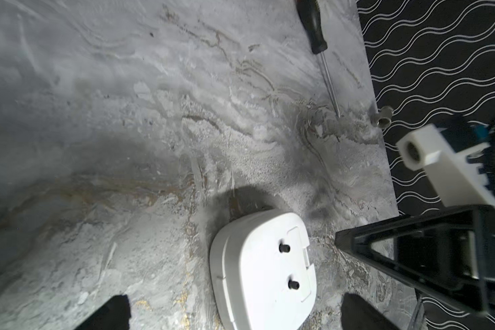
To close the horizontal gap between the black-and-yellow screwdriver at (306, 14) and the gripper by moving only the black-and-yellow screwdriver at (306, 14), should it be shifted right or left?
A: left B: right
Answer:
A
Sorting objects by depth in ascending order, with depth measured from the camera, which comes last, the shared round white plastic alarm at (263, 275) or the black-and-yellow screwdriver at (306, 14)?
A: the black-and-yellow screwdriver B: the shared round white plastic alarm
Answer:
A
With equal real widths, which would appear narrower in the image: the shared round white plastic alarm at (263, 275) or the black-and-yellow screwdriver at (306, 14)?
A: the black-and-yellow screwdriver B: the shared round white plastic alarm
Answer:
A
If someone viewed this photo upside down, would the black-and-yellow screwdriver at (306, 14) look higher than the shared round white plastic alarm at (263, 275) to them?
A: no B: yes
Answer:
A
